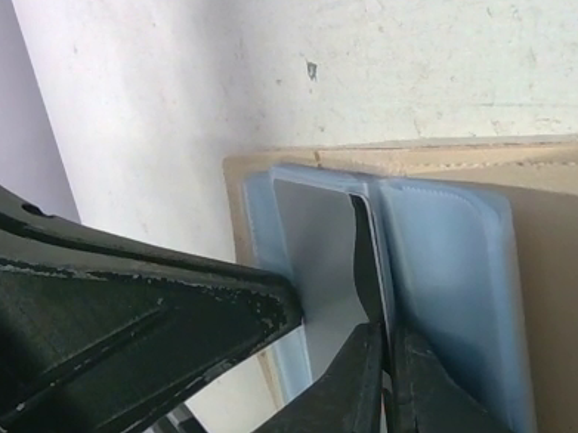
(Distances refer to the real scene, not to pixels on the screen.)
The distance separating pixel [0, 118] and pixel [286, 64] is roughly 22.4 in.
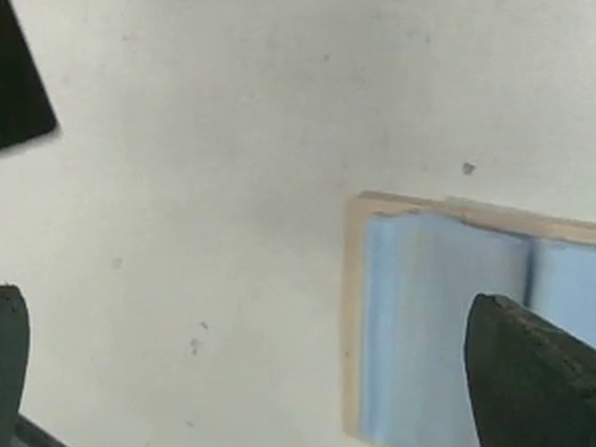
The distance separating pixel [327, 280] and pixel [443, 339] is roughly 2.8 in.
